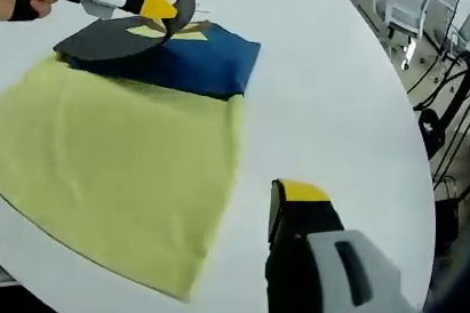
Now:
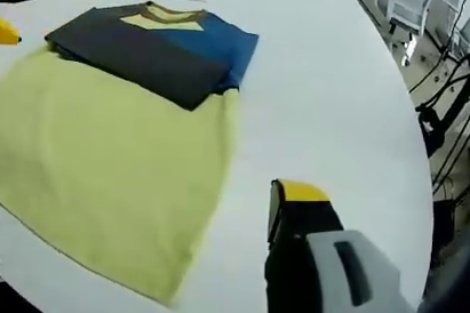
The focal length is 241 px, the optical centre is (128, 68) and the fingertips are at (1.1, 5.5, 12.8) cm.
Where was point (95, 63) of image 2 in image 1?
[104, 72]
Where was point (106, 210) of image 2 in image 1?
[119, 210]
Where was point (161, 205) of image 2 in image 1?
[173, 204]
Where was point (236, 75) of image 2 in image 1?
[240, 82]
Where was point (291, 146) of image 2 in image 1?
[293, 148]
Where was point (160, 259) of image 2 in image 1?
[173, 256]
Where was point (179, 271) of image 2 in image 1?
[194, 267]
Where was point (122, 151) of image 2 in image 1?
[134, 154]
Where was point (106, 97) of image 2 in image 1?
[117, 104]
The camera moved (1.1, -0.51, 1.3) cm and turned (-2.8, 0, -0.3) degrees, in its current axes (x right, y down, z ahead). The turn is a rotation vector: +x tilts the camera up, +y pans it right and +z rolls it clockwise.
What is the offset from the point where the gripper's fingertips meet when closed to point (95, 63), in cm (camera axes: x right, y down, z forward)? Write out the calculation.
Match in image 1: (104, 72)
Lens distortion: small
Without the rotation = (104, 72) rotated by (2.8, 0, 0.3) degrees = (104, 60)
Parallax in x = 104 - 95 = 9 px, too small to triangulate
Estimated depth ≈ 35.4 cm
Right of the camera = (x - centre x) × depth / focal length = (95 - 128) × 35.4 / 241 = -4.8 cm
Down from the camera = (y - centre y) × depth / focal length = (63 - 68) × 35.4 / 241 = -0.7 cm
From the fingertips = (right, down, depth) - fingertips = (-4.8, -0.7, 35.4) - (1.1, 5.5, 12.8) = (-5.9, -6.2, 22.6) cm
Between the fingers? no
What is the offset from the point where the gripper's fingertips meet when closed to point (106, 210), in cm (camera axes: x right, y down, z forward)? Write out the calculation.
Match in image 1: (119, 210)
Lens distortion: large, but it has little effect on this depth
Without the rotation = (119, 210) rotated by (2.8, 0, 0.3) degrees = (119, 195)
Parallax in y = 195 - 210 = -15 px
Pixels from centre = 195 - 68 = 127 px
Depth = (focal length × move down - pixels from centre × move ahead) / parallax = (241 × (-0.51) - 127 × 1.3) / (-15) = (-122.91 - 165.1) / (-15) = -288.01 / (-15) = 19.2 cm
Right of the camera ≈ -2.0 cm
Down from the camera ≈ 13.0 cm
From the fingertips = (right, down, depth) - fingertips = (-2.0, 13.0, 19.2) - (1.1, 5.5, 12.8) = (-3.1, 7.5, 6.4) cm
Between the fingers? no
